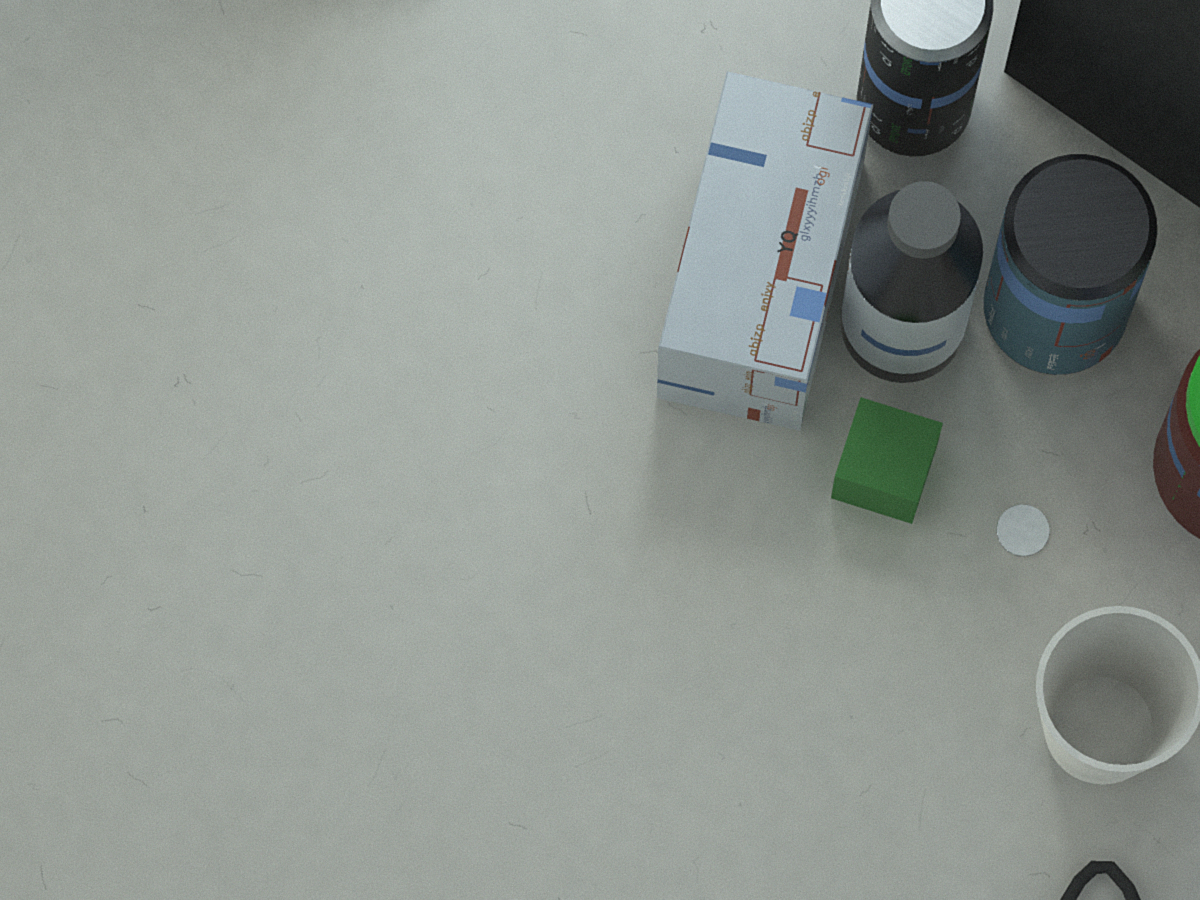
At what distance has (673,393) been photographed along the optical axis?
2074 mm

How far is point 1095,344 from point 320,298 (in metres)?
0.351

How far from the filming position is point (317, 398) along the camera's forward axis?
6.853ft

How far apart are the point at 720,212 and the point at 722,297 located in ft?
0.128

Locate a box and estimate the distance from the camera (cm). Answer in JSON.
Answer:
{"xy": [762, 251], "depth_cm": 202.2}

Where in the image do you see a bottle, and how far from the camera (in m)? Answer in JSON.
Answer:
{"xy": [910, 283], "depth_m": 1.972}

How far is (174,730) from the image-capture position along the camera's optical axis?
204.9 centimetres

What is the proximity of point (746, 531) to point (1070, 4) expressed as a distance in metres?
0.276

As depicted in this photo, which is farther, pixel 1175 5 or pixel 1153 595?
pixel 1153 595

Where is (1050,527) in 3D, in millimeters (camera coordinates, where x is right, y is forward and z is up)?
(202, 2072, -35)

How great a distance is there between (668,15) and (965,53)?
0.193 m

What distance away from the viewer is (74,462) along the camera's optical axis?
2081mm

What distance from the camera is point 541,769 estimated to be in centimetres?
204.3

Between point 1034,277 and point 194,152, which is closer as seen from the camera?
point 1034,277

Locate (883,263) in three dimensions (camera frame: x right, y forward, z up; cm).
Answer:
(12.1, 197.3, 7.9)

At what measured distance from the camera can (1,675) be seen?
80.92 inches

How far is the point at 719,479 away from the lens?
207.8 centimetres

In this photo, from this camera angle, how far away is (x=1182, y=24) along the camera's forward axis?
194.3 centimetres
